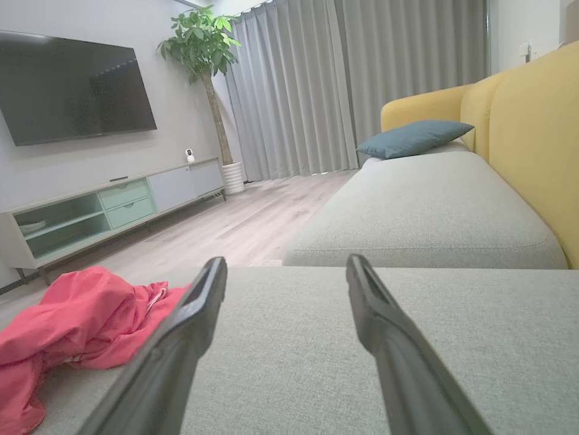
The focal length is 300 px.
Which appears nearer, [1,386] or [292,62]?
[1,386]

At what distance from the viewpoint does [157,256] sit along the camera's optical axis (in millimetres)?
1931

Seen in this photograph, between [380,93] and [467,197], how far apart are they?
3133 millimetres

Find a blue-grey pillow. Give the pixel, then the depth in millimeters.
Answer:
(415, 138), 1599 millimeters

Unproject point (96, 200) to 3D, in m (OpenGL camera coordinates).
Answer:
(-1.386, 0.120, -2.104)

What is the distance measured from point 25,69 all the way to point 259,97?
256.3 centimetres

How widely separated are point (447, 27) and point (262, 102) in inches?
86.19

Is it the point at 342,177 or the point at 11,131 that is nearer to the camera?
the point at 11,131

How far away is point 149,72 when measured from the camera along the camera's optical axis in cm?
298.3

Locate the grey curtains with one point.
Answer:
[318,90]

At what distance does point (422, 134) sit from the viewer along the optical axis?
1610 millimetres

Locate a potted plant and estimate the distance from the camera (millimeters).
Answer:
(201,43), 3190 millimeters

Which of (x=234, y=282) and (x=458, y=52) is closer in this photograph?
(x=234, y=282)

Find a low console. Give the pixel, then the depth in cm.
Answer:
[101,211], 211.1 cm

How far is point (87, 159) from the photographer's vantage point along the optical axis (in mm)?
2386

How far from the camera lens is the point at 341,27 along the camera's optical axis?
11.270 feet

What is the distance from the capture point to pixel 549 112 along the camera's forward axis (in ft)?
2.134

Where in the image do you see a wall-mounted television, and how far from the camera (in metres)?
(65,84), 2.184 metres

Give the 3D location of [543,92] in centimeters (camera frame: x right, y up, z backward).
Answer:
(58.5, 28.7, -69.7)

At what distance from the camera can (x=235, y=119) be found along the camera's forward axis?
426.9 centimetres

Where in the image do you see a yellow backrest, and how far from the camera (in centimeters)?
(578,151), 51.0 centimeters

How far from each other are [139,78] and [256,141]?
1.740 meters

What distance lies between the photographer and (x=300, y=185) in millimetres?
3411
